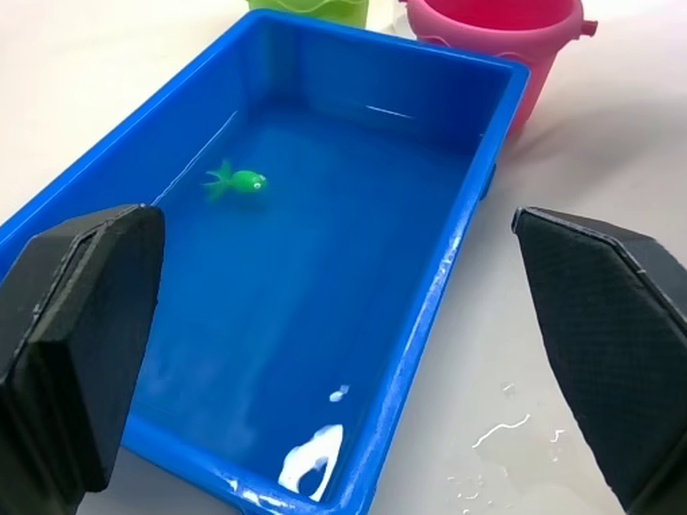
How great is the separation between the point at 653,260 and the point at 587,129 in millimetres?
370

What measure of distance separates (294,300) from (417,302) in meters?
0.086

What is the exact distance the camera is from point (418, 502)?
0.710ft

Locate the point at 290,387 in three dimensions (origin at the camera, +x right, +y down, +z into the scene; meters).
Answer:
(-0.025, 0.059, 0.242)

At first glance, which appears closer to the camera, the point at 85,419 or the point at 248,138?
the point at 85,419

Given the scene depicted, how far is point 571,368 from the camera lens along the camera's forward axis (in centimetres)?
8.4

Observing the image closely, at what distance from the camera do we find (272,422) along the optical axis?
0.759ft

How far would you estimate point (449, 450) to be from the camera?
0.231 m

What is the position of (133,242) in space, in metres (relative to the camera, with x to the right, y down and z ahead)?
(-0.031, -0.002, 0.077)

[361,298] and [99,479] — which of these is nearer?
[99,479]

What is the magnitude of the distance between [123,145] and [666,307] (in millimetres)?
266

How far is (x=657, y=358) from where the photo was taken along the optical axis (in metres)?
0.066

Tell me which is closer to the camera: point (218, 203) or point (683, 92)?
point (218, 203)

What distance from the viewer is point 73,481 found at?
6.5cm

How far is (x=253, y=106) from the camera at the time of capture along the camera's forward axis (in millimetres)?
378

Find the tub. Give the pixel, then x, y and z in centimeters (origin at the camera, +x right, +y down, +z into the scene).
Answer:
(237, 180), at (-6.8, -5.0, 33.7)

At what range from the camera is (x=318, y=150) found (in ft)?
1.197

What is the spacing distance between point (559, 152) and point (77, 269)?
0.376m
